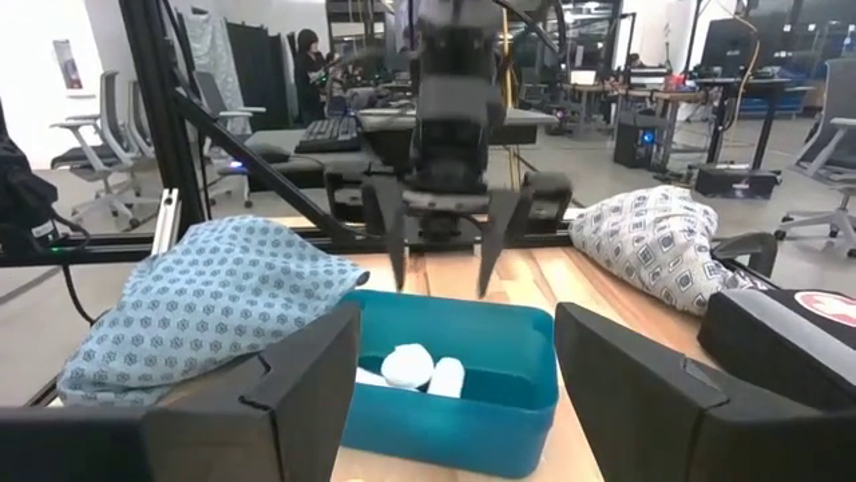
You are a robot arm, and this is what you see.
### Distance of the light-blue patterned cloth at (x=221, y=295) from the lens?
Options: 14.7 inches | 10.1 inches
14.7 inches

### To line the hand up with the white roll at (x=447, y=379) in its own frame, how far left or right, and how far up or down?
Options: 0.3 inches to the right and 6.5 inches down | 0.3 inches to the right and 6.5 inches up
0.3 inches to the right and 6.5 inches down

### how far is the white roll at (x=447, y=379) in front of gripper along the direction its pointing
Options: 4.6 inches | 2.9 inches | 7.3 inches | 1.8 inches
7.3 inches

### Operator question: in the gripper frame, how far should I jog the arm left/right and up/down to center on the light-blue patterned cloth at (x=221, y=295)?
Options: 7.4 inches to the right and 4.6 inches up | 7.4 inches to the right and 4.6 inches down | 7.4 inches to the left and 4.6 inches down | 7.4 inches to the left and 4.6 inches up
7.4 inches to the left and 4.6 inches down

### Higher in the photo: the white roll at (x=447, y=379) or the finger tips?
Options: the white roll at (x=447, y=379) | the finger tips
the finger tips

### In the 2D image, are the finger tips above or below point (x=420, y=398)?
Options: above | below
above

